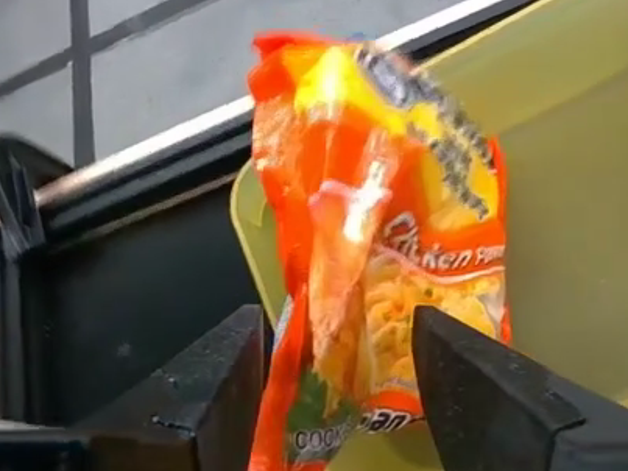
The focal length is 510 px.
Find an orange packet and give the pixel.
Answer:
(373,250)

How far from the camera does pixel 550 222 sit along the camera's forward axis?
0.205 m

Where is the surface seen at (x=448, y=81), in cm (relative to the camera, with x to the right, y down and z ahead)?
(4.8, -5.5, 18.3)

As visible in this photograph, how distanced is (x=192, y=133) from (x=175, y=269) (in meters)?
0.070

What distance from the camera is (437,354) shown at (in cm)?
9.1

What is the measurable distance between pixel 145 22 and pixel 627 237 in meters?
1.609

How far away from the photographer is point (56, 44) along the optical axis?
5.341ft

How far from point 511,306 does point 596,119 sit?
0.278 feet

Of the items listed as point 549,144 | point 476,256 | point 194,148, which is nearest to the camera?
point 476,256

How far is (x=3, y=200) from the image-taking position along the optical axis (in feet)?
0.862

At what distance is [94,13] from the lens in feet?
5.290

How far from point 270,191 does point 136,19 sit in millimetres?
1654

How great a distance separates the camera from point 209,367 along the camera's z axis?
0.074 meters

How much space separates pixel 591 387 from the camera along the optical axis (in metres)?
0.185

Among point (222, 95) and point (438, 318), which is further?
point (222, 95)

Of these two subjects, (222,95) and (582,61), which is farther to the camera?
(222,95)

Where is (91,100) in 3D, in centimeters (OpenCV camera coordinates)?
(-67.7, -40.9, 150.0)

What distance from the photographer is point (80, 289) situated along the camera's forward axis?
0.885ft
